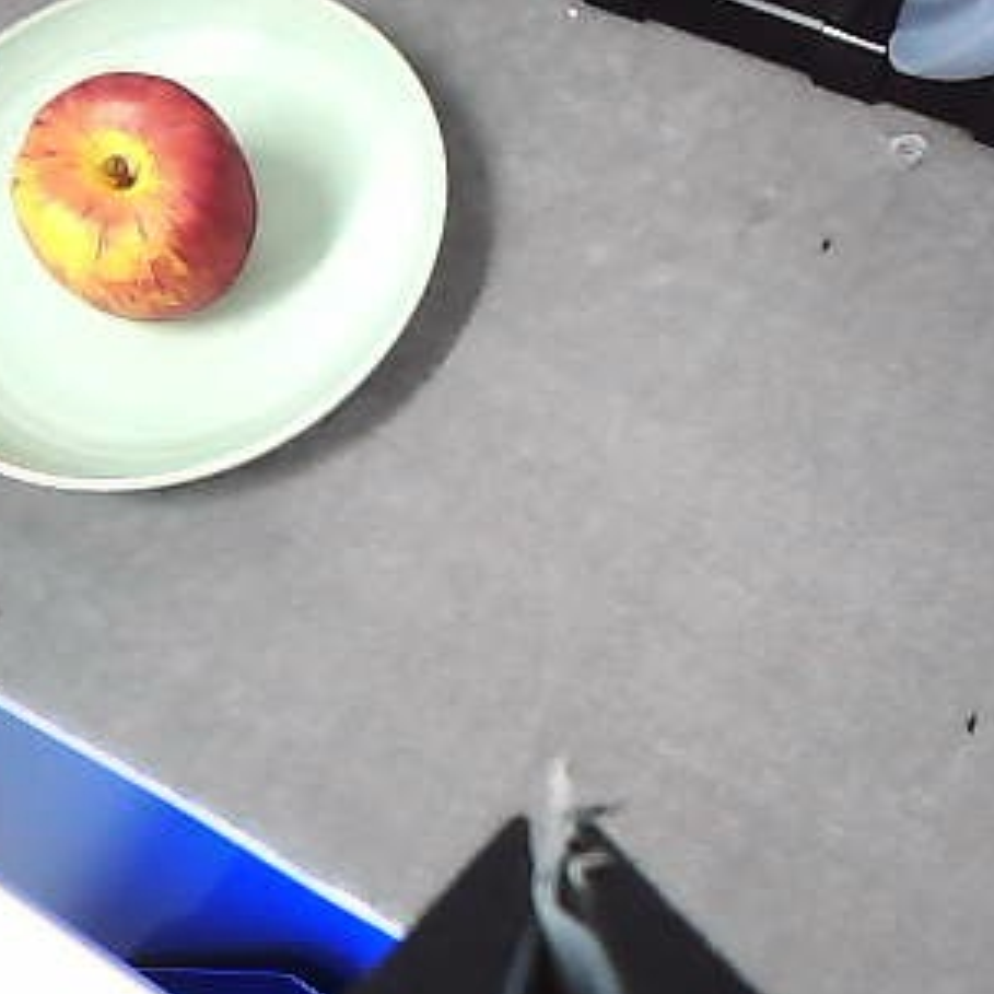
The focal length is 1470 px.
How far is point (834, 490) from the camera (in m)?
0.45
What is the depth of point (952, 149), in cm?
48.9
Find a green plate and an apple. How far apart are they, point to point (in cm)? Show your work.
Green plate: at (50, 392), depth ≈ 48.7 cm
Apple: at (129, 178), depth ≈ 45.2 cm
Gap across the image ≈ 7.1 cm
Depth gap = 48.7 - 45.2 = 3.5 cm
Straight-line distance = √(gap across the image² + depth gap²) = √(7.1² + 3.5²) = 7.9 cm
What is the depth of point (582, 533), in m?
0.46
